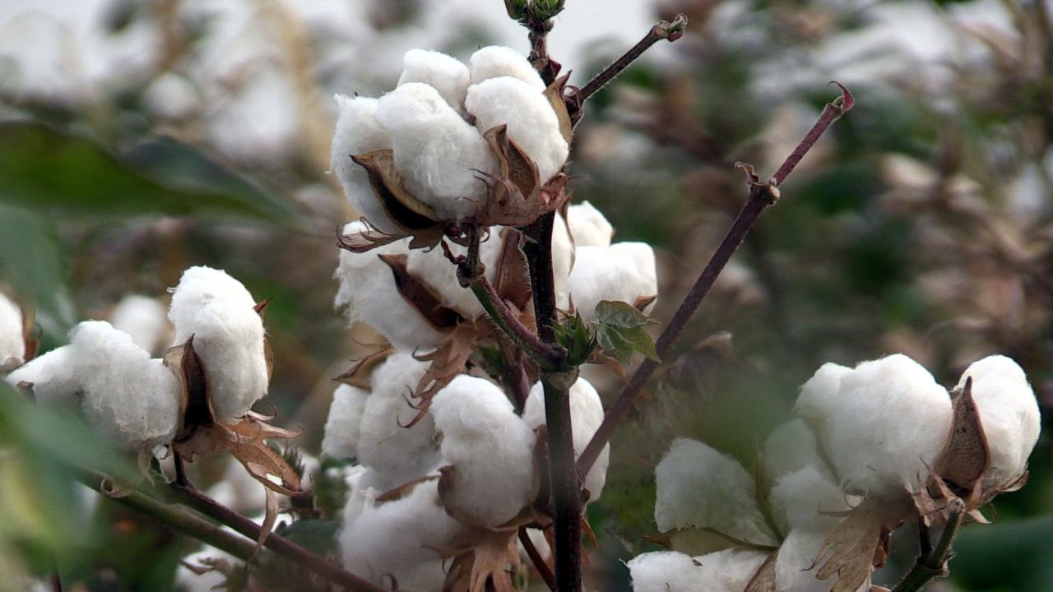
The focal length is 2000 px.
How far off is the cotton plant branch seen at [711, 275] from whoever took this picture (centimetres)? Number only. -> 57.8
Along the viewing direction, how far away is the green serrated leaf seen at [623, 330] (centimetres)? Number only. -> 55.9
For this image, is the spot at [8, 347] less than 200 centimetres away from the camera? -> yes
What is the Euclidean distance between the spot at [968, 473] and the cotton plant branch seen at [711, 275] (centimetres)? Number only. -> 9.2
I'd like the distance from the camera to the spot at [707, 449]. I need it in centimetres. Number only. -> 59.7
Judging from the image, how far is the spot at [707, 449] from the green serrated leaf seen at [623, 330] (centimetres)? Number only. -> 5.9
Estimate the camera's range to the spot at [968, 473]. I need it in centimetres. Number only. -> 56.2
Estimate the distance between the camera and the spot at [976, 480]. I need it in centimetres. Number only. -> 56.1
